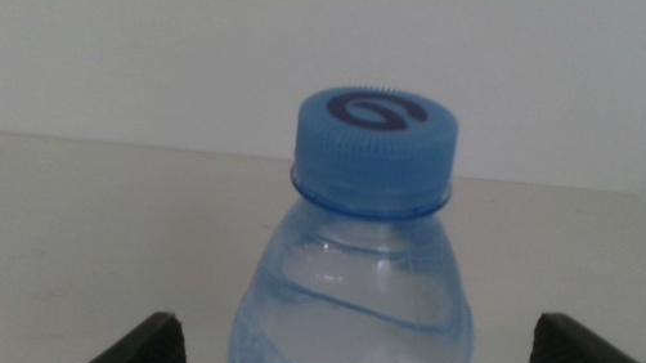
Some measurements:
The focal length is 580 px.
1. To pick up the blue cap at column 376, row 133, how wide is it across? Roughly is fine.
approx. 12cm
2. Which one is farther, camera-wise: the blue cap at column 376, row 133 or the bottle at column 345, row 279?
the blue cap
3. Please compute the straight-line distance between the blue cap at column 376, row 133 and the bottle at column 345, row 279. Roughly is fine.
approx. 14cm
